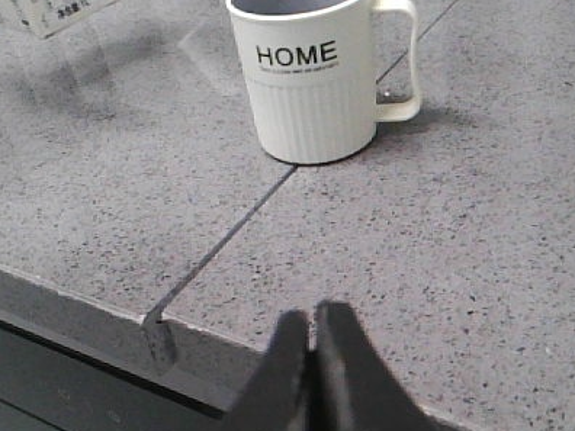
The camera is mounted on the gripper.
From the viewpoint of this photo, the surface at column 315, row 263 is 357 millimetres away.
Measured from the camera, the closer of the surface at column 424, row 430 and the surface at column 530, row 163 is the surface at column 424, row 430.
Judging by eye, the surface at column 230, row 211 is 402 millimetres from the camera.
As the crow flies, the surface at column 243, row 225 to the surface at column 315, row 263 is 54 millimetres.
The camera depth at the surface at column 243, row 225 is 390 millimetres.
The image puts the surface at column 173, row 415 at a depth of 441 millimetres.
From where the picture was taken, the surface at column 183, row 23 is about 644 millimetres away.
